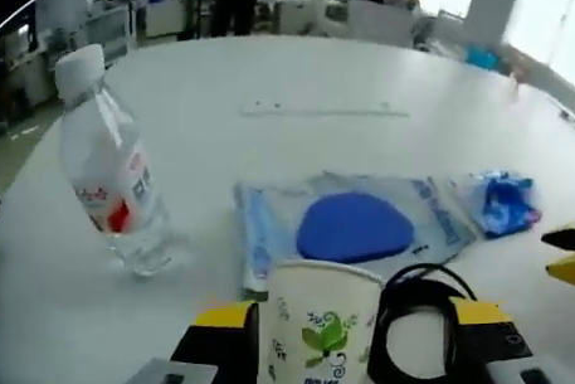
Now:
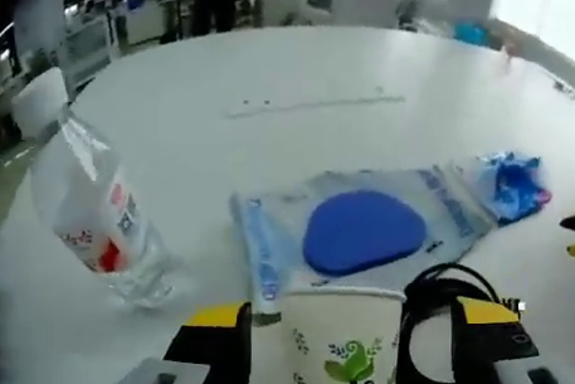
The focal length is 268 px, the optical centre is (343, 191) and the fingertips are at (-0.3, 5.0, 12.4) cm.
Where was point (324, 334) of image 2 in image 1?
[305, 303]
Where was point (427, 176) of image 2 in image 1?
[420, 187]
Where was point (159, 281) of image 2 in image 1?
[159, 251]
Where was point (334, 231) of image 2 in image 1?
[327, 225]
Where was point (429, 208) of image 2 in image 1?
[419, 214]
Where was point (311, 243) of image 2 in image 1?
[304, 234]
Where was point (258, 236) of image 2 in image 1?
[257, 221]
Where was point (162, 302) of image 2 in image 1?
[160, 271]
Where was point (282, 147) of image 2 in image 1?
[287, 148]
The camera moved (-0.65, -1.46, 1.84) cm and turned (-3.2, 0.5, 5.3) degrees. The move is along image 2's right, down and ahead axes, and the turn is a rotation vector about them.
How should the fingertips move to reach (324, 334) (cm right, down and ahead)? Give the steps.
Match in image 1: (305, 303)
Lens distortion: too large to triangulate
Estimated depth ~ 10.8 cm
Right of the camera ~ -0.8 cm
Down from the camera ~ 6.4 cm
From the fingertips = (right, down, depth) - fingertips = (-0.8, 6.4, 10.8) - (-0.3, 5.0, 12.4) = (-0.5, 1.4, -1.6) cm
If I closed now, would that point be between the fingertips? maybe
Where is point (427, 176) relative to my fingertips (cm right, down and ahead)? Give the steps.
Match in image 1: (420, 187)
Lens distortion: small
Corrected for the turn = (420, 187) rotated by (3.2, -0.5, -5.3) degrees = (416, 165)
Parallax in x = 416 - 427 = -11 px
Pixels from centre = 416 - 343 = 73 px
Depth = (focal length * move right - pixels from centre * move ahead) / parallax = (268 * (-0.65) - 73 * 1.84) / (-11) = (-174.2 - 134.32) / (-11) = -308.52 / (-11) = 28.0 cm
Right of the camera ~ 9.0 cm
Down from the camera ~ -1.6 cm
From the fingertips = (right, down, depth) - fingertips = (9.0, -1.6, 28.0) - (-0.3, 5.0, 12.4) = (9.3, -6.6, 15.6) cm
If I closed now, would that point be between the fingertips? no
